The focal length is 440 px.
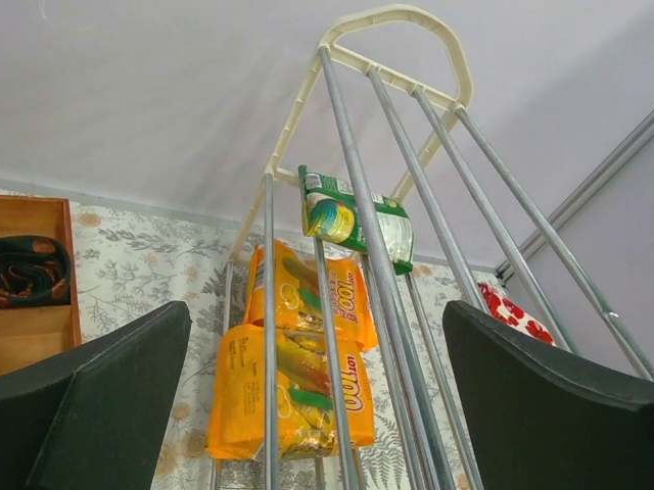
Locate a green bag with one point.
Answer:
(354, 219)

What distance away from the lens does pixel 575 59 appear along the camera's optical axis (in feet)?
2.26

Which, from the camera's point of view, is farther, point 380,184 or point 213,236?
point 380,184

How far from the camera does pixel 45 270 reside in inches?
18.63

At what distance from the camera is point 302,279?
570 mm

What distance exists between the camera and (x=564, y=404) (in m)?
0.08

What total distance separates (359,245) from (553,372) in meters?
0.39

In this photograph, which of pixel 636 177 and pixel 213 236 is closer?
pixel 213 236

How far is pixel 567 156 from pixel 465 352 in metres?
0.85

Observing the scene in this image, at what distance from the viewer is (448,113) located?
51.2 cm

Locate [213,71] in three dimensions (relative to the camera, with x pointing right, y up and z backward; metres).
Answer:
(-0.149, 0.226, -0.574)

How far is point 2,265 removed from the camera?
0.45m

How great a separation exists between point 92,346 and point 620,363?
37.26 inches

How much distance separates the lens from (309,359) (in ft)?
1.59

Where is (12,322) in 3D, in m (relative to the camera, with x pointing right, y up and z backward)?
(-0.316, -0.078, -0.435)

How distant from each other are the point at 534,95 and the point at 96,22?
644mm

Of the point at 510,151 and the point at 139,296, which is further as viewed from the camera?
the point at 510,151

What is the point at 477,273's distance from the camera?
1.00 meters
